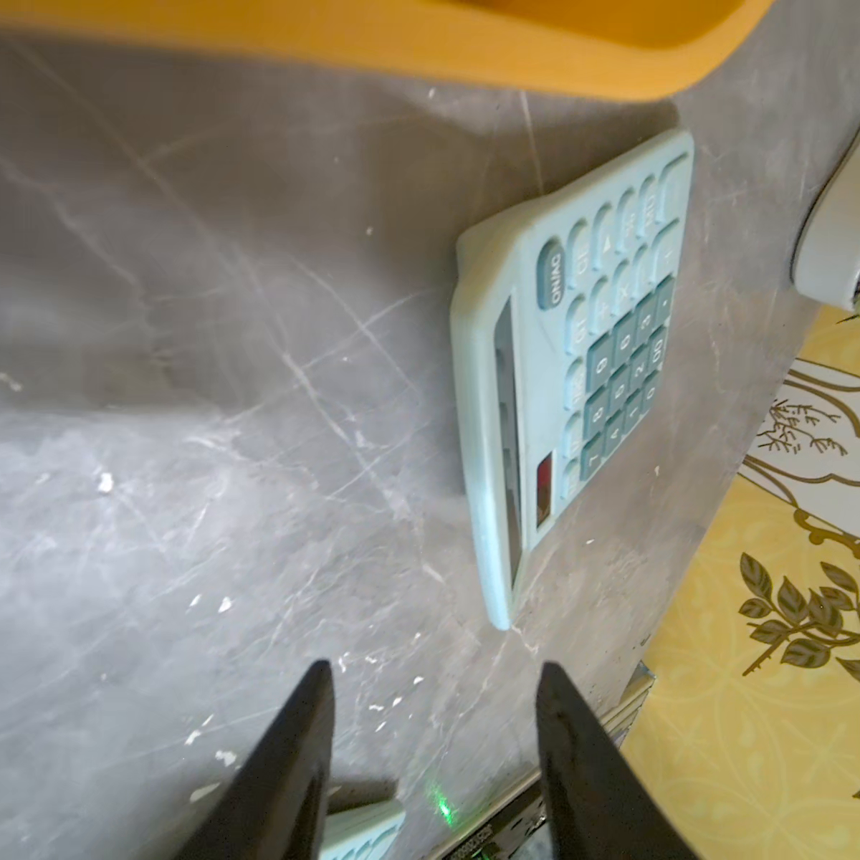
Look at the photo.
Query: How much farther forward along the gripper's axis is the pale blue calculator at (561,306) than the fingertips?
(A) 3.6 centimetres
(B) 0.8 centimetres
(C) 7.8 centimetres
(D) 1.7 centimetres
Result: C
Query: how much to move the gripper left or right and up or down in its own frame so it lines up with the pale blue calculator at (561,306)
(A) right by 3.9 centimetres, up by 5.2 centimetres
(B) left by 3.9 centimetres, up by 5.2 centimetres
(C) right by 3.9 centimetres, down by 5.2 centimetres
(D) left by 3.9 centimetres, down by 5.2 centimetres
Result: A
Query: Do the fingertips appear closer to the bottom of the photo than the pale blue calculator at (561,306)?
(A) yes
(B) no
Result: A
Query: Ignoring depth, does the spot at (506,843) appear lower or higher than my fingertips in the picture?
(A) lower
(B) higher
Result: A
